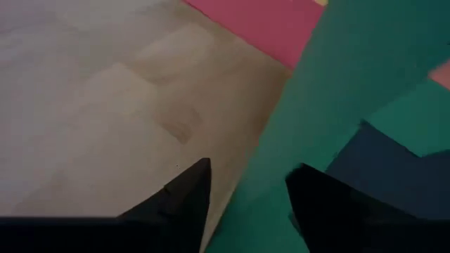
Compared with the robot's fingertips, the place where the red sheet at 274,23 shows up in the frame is higher.
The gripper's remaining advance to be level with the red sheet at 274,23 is 24.9 cm.
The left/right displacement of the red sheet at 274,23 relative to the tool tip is 5.5 cm to the right.
